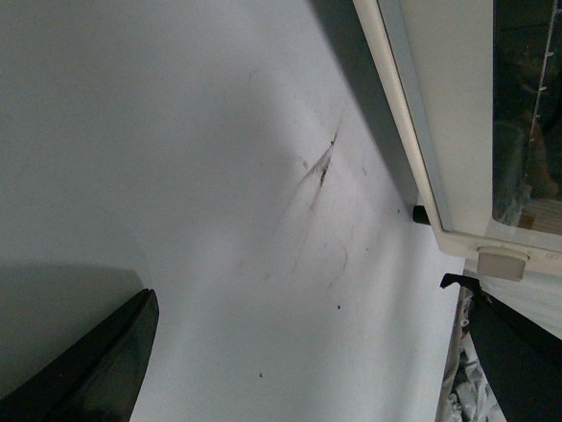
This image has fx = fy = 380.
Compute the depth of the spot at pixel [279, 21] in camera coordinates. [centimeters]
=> 13.1 cm
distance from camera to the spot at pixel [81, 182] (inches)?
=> 3.1 in
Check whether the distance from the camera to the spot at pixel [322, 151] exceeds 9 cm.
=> Yep
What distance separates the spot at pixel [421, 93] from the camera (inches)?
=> 6.3 in
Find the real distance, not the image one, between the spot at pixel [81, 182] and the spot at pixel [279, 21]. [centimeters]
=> 8.9 cm
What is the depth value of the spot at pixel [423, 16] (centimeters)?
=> 12.4 cm
